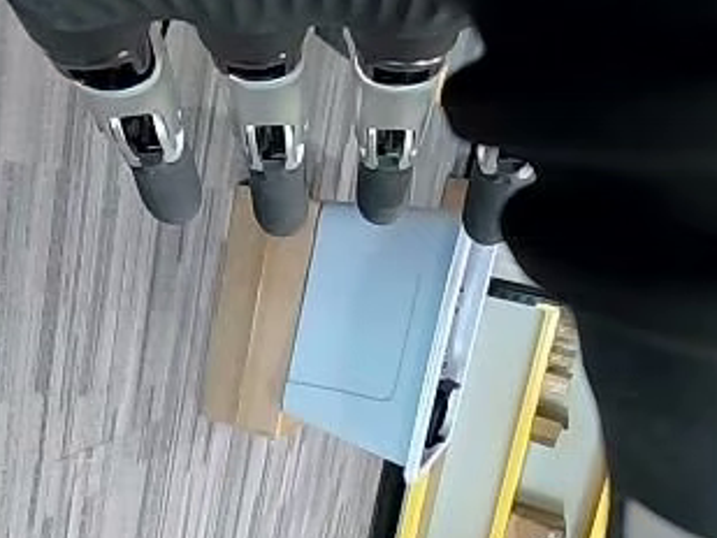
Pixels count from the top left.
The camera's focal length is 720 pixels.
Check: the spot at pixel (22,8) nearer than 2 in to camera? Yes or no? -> no
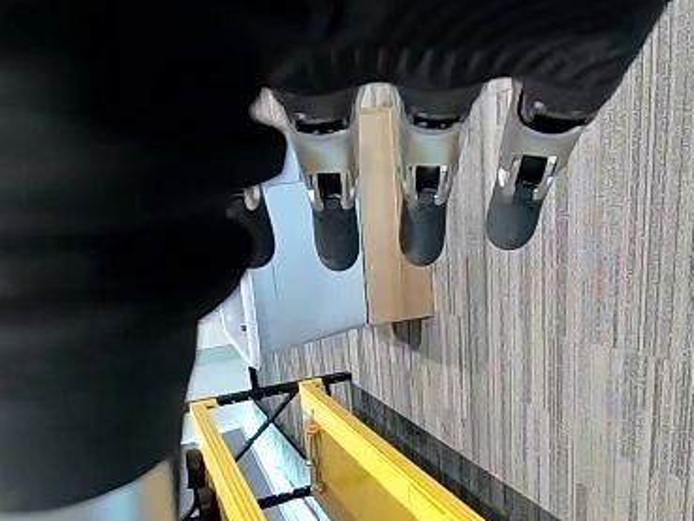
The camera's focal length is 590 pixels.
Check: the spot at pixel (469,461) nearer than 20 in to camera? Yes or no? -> no
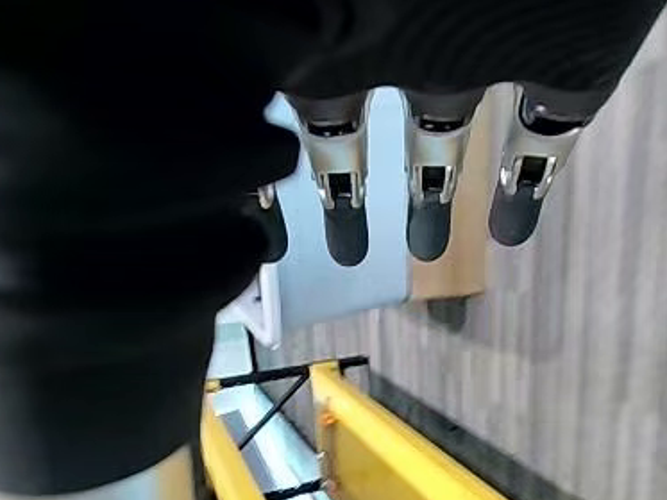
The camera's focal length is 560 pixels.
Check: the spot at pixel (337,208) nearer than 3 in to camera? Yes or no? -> no
